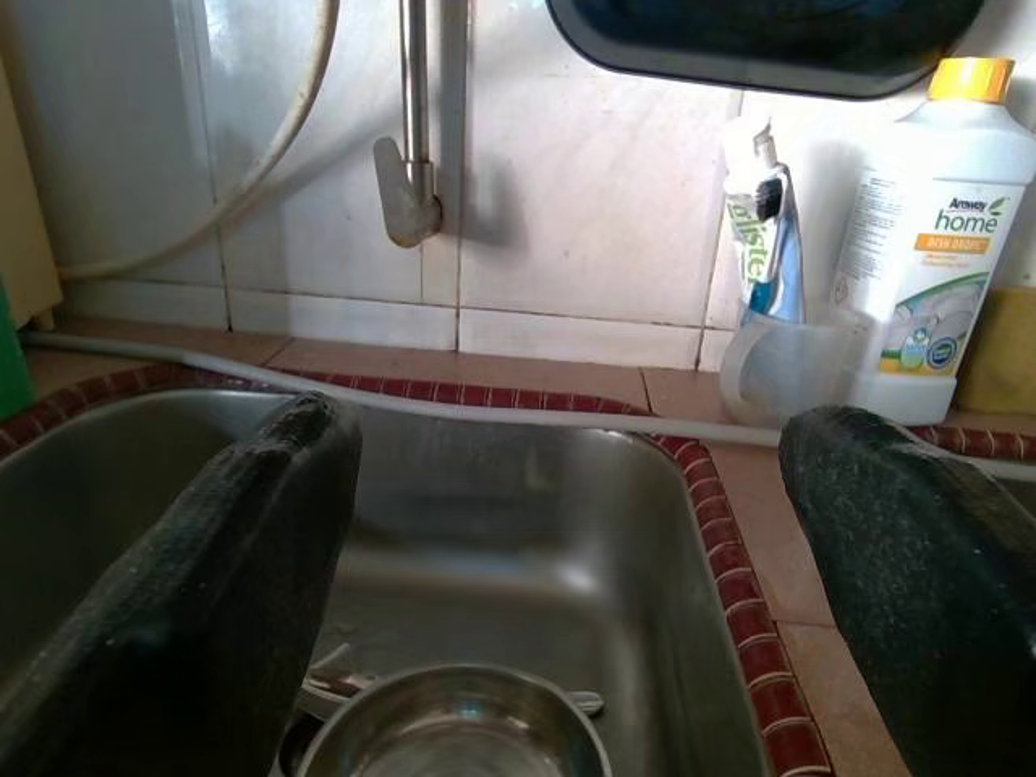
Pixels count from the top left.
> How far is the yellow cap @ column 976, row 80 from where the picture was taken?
About 385 millimetres.
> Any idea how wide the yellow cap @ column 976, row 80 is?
About 23 millimetres.
